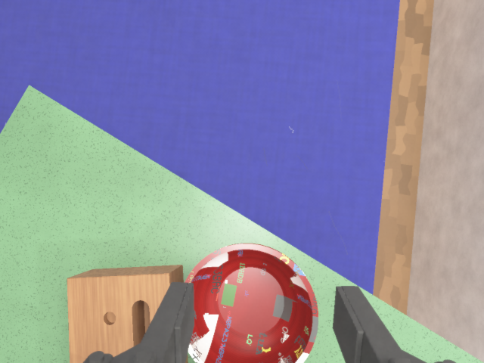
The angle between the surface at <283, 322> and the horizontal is 39 deg.
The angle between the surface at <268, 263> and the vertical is 44 deg.
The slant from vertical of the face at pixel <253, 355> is 38 deg.
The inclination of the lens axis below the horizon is 83 deg.
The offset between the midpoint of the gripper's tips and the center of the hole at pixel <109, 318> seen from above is 11 cm.
